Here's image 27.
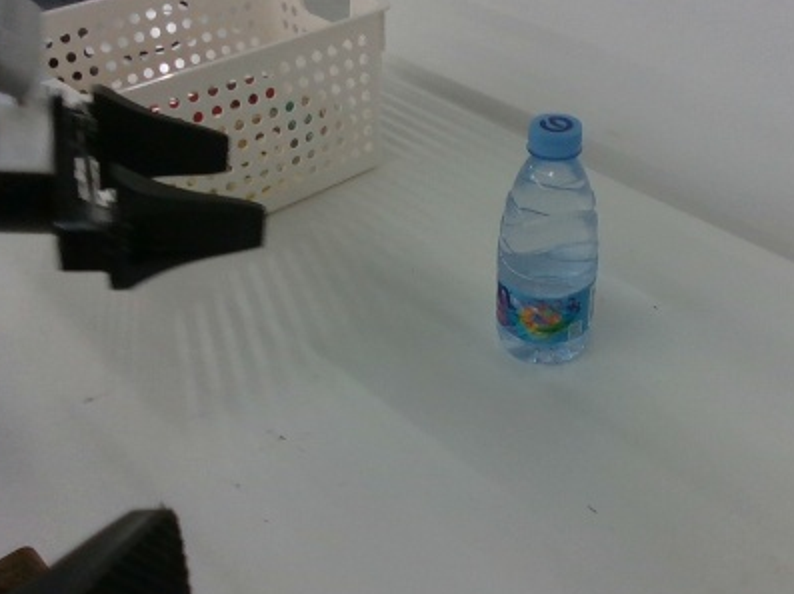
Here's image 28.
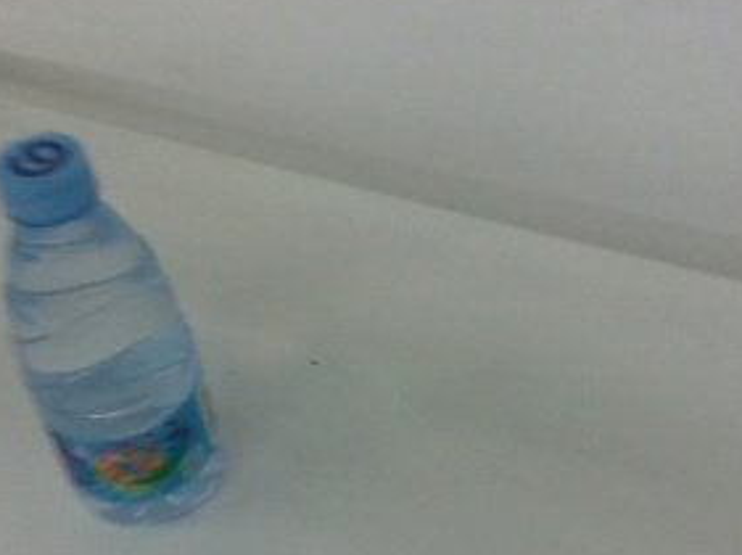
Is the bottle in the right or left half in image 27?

right

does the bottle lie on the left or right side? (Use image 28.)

left

